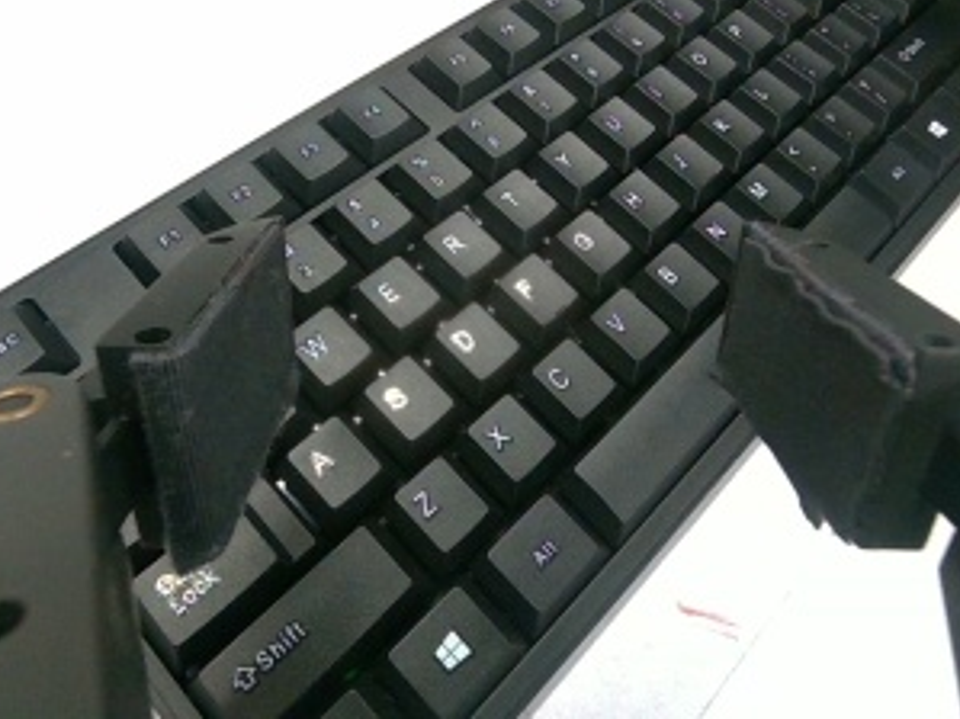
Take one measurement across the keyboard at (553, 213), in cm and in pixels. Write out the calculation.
True span ≈ 12.9 cm
Opposite edges: (445, 33), (715, 485)
Apparent span = √((715 − 445)² + (485 − 33)²) = 527 px
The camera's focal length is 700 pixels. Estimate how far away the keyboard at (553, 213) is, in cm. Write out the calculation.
Depth = focal length × true span ÷ apparent span = 700 × 12.9 ÷ 527 = 17.1 cm
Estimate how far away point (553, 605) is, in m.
0.125
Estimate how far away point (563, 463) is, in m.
0.140
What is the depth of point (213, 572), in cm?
11.9
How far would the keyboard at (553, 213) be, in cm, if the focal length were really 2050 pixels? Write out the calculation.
Depth = focal length × true span ÷ apparent span = 2050 × 12.9 ÷ 527 = 50.2 cm
